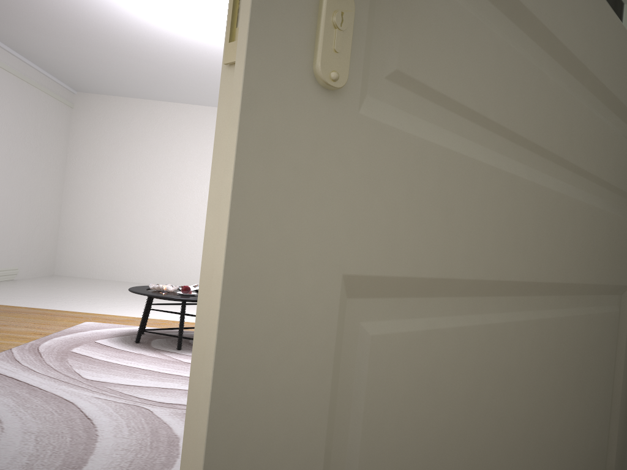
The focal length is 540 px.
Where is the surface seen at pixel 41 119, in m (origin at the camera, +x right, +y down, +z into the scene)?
(-4.58, -1.81, 8.46)

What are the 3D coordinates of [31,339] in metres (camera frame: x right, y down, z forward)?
(-2.42, 0.83, 4.33)

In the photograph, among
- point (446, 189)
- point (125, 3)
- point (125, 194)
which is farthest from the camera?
point (125, 194)

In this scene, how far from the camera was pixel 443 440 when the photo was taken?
56 centimetres

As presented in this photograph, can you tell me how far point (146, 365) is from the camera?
3.82m

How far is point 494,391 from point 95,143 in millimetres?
10023

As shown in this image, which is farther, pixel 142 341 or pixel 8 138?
pixel 8 138

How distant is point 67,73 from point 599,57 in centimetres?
904

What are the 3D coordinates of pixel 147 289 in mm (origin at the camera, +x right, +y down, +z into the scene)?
(-1649, 477, 4775)

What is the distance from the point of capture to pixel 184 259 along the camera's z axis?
31.2 ft

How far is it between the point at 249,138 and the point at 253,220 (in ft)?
0.17

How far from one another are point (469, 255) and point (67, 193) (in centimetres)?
1012

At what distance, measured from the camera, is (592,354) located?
0.92 metres

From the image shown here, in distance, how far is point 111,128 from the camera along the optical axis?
949cm

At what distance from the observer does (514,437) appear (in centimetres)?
69

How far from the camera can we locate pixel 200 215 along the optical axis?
9.55m

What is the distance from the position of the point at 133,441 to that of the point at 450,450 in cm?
227

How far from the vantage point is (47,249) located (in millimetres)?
9073

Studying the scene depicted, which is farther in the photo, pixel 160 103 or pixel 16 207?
pixel 160 103

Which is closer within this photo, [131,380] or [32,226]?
[131,380]

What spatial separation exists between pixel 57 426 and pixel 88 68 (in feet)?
22.1

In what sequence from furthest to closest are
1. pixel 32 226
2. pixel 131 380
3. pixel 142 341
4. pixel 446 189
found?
1. pixel 32 226
2. pixel 142 341
3. pixel 131 380
4. pixel 446 189

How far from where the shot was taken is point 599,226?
34.9 inches
